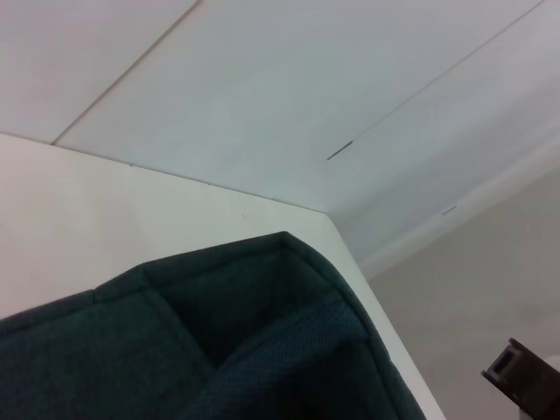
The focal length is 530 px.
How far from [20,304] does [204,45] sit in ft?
0.756

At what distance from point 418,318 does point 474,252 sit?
244 mm

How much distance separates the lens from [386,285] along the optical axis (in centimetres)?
157.4

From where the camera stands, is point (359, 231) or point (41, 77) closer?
point (41, 77)

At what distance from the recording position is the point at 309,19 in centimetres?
44.5

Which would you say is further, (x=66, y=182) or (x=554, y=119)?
(x=554, y=119)

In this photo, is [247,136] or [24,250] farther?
[247,136]

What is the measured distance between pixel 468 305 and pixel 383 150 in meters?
0.873

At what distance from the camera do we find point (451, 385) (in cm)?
147.3

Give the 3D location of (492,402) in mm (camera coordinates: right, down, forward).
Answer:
(588, 515, 1454)

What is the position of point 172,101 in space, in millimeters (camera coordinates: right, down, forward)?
(-88, -97, 463)

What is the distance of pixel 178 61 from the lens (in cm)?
42.1

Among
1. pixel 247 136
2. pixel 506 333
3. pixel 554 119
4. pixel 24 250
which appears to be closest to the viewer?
pixel 24 250

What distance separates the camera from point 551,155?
4.147 feet

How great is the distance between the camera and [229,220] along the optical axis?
62.5 cm

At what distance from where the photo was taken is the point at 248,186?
0.691 metres

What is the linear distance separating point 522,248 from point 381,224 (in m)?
0.539

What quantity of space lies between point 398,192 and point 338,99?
45.6 centimetres

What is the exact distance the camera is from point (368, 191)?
920 millimetres

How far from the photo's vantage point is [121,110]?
445 mm

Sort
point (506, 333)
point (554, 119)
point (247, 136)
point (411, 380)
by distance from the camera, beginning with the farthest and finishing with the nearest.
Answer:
point (506, 333) → point (554, 119) → point (411, 380) → point (247, 136)

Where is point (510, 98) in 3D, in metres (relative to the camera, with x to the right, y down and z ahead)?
(0.357, -0.173, 0.814)

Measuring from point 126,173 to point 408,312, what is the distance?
120.0cm
